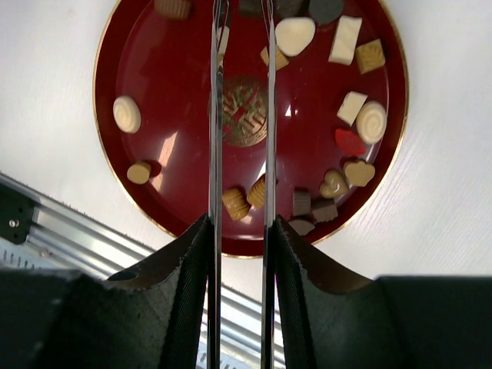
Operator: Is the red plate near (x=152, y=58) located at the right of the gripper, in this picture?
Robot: no
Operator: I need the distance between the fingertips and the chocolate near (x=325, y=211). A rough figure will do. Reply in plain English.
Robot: Roughly 6 inches.
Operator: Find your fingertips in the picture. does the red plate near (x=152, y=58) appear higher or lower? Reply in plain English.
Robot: The red plate near (x=152, y=58) is higher in the picture.
